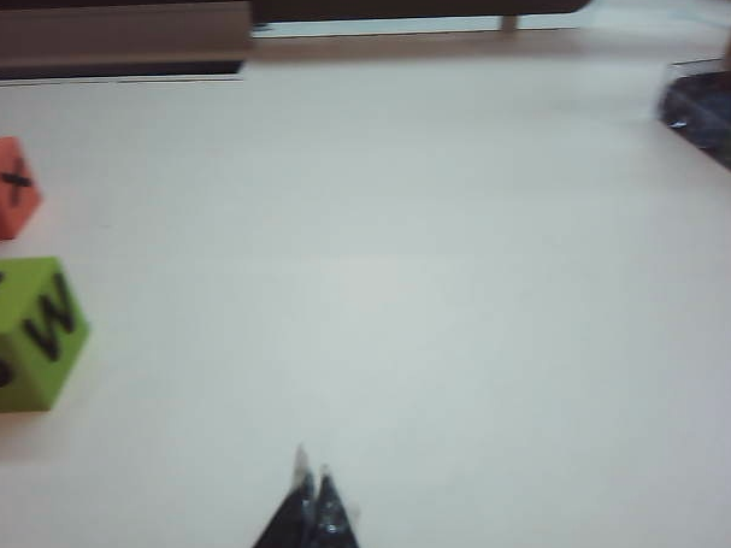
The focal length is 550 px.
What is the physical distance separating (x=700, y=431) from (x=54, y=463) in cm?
26.6

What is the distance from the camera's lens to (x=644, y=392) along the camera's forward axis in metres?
0.24

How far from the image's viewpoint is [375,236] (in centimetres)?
34.7

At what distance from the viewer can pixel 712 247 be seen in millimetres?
324

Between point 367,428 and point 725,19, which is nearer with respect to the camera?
point 367,428

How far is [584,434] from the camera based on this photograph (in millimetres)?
228

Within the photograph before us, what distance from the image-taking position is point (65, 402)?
0.25m

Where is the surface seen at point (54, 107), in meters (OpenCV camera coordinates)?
(-0.308, -0.165, 0.544)

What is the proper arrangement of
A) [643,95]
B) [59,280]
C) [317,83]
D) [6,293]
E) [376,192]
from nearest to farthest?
[6,293], [59,280], [376,192], [643,95], [317,83]

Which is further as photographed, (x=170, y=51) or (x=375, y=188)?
(x=170, y=51)

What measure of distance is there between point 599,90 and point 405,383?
403mm

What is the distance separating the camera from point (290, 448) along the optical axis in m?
0.23

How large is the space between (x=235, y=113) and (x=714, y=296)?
0.41m

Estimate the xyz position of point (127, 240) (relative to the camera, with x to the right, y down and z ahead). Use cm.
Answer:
(-15.4, -2.2, 35.5)

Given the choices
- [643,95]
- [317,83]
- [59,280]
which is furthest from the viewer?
[317,83]

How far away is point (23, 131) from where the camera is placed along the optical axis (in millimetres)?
501

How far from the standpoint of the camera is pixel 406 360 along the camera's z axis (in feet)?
0.86

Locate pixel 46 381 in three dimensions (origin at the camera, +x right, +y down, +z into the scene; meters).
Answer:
(-0.143, 0.048, 0.247)

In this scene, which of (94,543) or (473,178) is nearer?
(94,543)

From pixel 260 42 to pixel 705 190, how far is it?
1.763ft

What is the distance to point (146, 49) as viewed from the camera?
0.67m

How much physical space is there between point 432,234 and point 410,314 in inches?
3.02

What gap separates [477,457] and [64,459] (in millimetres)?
170
